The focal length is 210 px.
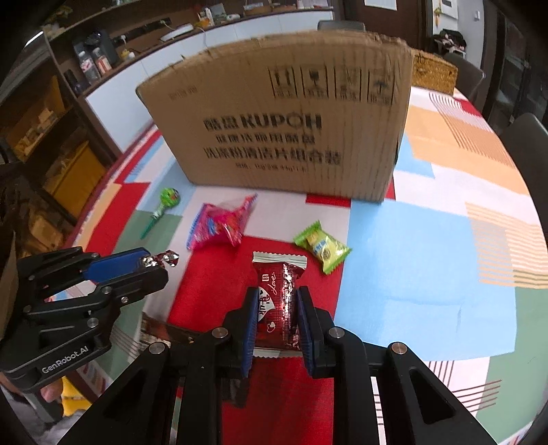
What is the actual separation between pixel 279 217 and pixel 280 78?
130 millimetres

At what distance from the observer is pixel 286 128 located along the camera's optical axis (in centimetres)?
14.7

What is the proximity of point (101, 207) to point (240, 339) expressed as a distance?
15.77 inches

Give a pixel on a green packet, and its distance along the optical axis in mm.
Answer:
(322, 246), 170 mm

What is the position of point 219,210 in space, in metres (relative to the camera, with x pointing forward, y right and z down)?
(0.197, -0.056, -0.024)

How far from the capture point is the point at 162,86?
5.00 inches

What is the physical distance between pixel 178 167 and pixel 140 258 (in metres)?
0.206

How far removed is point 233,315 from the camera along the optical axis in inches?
3.41

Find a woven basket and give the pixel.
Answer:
(433,73)

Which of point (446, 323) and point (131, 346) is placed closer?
point (446, 323)

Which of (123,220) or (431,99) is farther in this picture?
(431,99)

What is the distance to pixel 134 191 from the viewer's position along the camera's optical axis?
29.2 cm

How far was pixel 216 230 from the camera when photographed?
0.182 meters

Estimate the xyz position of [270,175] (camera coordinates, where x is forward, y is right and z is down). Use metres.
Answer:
(0.202, -0.006, -0.059)

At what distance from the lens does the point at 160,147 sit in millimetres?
347

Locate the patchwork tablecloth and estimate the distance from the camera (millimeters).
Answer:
(428,246), 163 millimeters

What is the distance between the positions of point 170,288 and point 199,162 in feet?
0.451

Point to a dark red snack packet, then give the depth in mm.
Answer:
(279, 290), 106 mm

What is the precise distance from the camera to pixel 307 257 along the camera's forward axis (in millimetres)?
182

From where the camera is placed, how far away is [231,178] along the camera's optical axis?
222 millimetres
